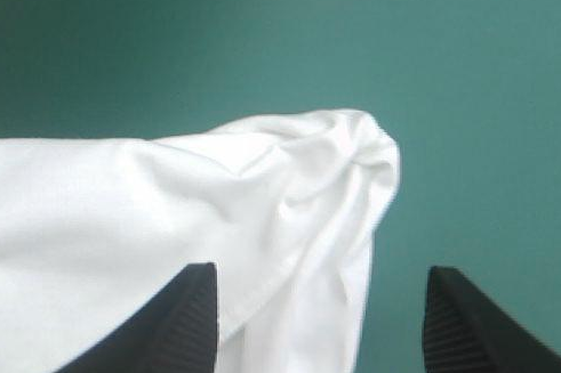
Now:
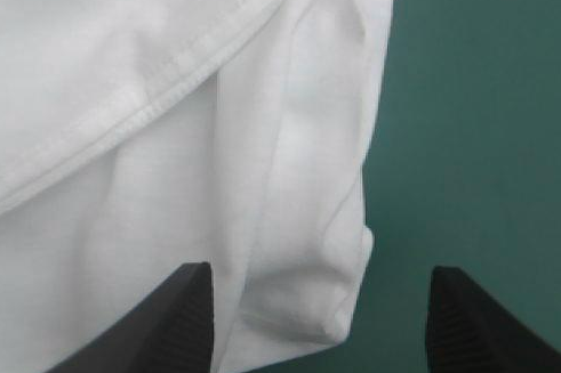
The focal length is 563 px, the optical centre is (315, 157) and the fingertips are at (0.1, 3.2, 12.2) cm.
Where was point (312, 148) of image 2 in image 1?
out of view
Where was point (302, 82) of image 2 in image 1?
[303, 332]
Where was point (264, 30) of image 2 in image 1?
[277, 299]
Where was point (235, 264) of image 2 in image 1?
out of view
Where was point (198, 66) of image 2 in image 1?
[232, 325]
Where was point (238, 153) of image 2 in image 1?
out of view
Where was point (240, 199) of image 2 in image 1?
out of view
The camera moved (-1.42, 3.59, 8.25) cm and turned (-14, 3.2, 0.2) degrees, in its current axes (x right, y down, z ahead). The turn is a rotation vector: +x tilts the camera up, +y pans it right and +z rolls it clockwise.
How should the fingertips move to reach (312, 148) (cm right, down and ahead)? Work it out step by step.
In image 1: out of view, so can't triangulate
Estimated depth ≈ 16.2 cm
Right of the camera = (x − centre x) × depth / focal length = (312 − 315) × 16.2 / 563 = -0.1 cm
Down from the camera = (y − centre y) × depth / focal length = (148 − 157) × 16.2 / 563 = -0.3 cm
Offset = (right, down, depth) − fingertips = (-0.1, -0.3, 16.2) − (0.1, 3.2, 12.2) = (-0.2, -3.5, 4.0) cm
If I closed now, would that point be between the fingertips? no
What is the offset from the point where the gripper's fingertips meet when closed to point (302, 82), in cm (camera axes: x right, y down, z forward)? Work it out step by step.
In image 1: (303, 332)
Lens distortion: small
With the camera's turn undone = (303, 332) rotated by (14, -3.2, -0.2) degrees = (273, 189)
Shift in y = 189 − 82 = 107 px
Pixels from centre = 189 − 157 = 32 px
Depth = (focal length × move down − pixels from centre × move ahead) / shift = (563 × 3.59 − 32 × 8.25) / 107 = (2021.17 − 264) / 107 = 1757.17 / 107 = 16.4 cm
Right of the camera = (x − centre x) × depth / focal length = (302 − 315) × 16.4 / 563 = -0.4 cm
Down from the camera = (y − centre y) × depth / focal length = (82 − 157) × 16.4 / 563 = -2.2 cm
Offset = (right, down, depth) − fingertips = (-0.4, -2.2, 16.4) − (0.1, 3.2, 12.2) = (-0.5, -5.4, 4.2) cm
If I closed now, would that point be between the fingertips? no
